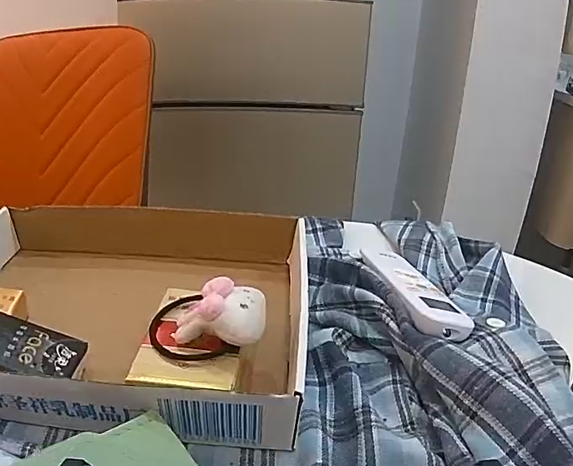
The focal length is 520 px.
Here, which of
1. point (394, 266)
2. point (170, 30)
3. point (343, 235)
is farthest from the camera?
point (170, 30)

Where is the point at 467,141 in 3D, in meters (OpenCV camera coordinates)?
(0.432, -0.232, 1.178)

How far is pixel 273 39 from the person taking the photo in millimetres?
1004

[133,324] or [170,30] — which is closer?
[133,324]

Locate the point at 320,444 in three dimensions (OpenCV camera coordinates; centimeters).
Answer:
(1.6, 10.0, 22.8)

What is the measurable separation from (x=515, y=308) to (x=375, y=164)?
4.454 feet

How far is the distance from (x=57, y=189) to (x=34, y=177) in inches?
1.85

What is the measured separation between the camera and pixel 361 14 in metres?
0.987

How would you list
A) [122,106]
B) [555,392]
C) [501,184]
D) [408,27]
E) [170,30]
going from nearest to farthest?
[555,392] → [122,106] → [170,30] → [501,184] → [408,27]

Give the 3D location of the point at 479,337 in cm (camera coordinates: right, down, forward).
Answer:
(11.7, 6.1, 29.2)

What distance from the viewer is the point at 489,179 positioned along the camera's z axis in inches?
47.89

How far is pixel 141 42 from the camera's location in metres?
0.598

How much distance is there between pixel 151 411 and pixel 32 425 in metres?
0.075

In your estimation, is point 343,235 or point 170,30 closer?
point 343,235

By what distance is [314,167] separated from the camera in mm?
1125

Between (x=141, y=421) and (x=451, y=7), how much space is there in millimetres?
1292

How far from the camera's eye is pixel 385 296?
32.5 centimetres

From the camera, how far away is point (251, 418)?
0.730 feet

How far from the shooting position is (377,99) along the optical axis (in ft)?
5.179

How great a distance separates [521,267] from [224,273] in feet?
0.885

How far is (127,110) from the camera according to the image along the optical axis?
0.603 m

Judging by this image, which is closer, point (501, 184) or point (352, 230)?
point (352, 230)

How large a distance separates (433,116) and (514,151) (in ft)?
0.852
